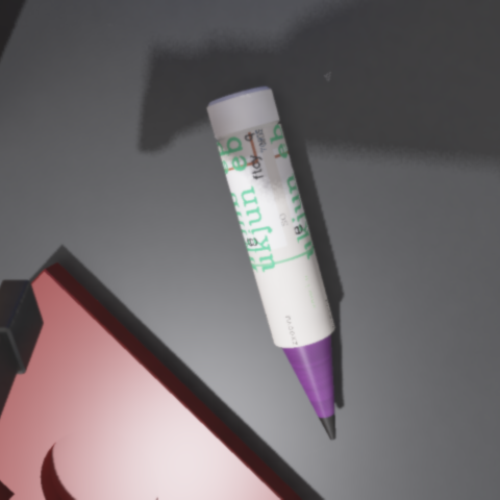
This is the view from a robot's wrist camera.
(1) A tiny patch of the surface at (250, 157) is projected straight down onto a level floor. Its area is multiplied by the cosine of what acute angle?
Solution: ~1°.
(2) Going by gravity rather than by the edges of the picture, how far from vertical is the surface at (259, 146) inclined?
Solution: ~71°.
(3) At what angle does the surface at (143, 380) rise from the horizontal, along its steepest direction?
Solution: ~0°.
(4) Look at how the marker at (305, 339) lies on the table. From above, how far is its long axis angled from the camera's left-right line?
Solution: ~74°.
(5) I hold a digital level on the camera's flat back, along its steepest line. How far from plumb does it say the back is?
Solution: ~76°.
